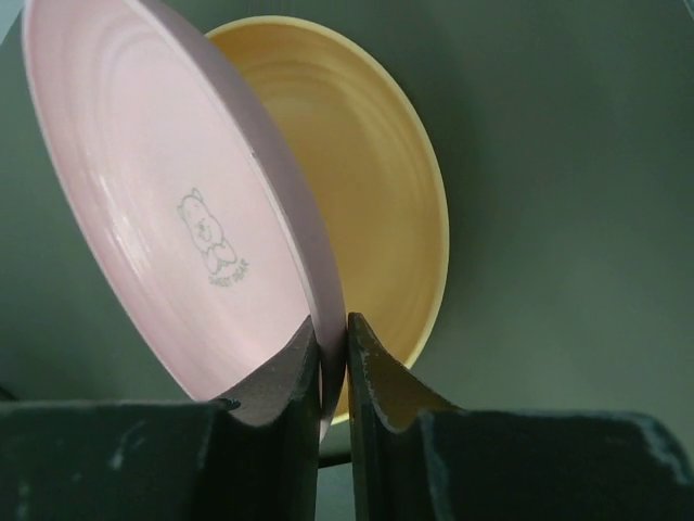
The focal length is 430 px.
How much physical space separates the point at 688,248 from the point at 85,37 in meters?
0.23

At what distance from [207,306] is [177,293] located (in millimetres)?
21

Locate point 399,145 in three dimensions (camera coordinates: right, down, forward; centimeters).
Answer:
(2.2, -4.9, 17.7)

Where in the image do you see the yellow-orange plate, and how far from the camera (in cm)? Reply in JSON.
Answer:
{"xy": [357, 183], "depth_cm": 19.6}

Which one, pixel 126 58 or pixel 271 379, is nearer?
pixel 271 379

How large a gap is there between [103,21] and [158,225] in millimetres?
87

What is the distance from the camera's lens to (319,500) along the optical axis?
0.24 meters

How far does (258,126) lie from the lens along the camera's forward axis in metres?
0.10

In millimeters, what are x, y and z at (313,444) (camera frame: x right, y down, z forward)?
(-8, 45, 106)

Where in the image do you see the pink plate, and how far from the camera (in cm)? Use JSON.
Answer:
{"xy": [174, 206], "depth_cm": 19.0}

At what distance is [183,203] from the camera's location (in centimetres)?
18.4

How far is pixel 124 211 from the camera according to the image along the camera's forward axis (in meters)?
0.21

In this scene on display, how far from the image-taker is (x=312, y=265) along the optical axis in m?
0.11

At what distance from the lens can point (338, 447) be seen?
0.23 m

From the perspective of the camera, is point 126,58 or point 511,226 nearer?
point 126,58

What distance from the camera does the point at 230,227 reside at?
17.3 centimetres

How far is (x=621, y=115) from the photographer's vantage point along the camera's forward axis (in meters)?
0.15

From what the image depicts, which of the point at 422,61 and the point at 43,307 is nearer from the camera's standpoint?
the point at 422,61
